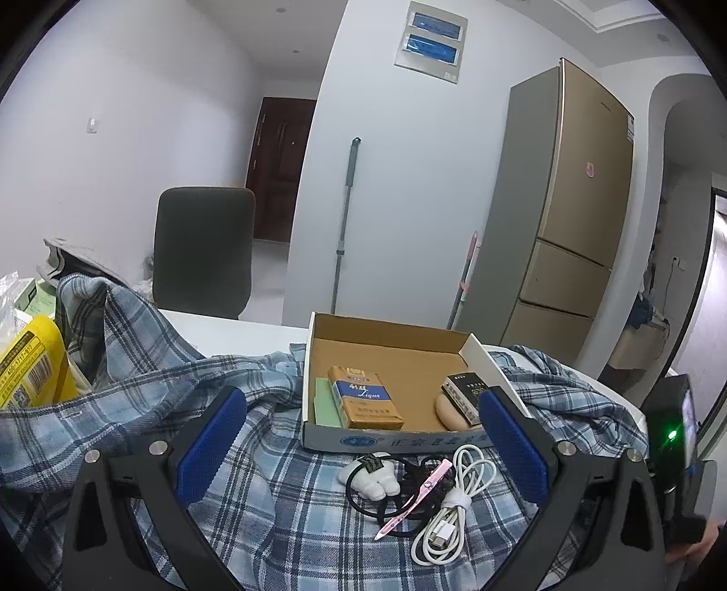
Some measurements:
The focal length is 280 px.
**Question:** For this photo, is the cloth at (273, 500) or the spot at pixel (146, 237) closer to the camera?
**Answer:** cloth at (273, 500)

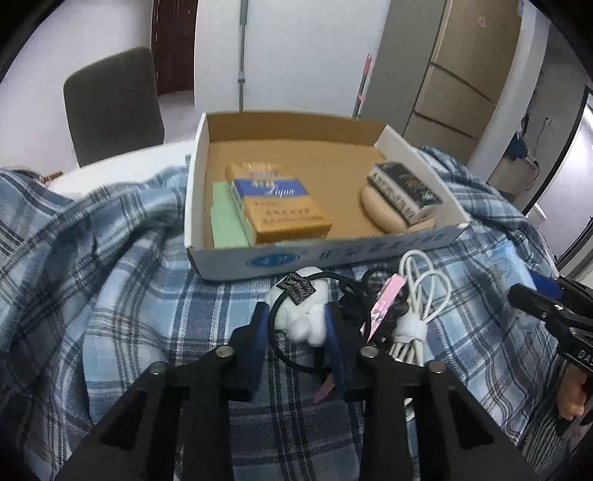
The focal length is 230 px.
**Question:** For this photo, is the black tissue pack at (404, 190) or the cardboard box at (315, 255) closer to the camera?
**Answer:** cardboard box

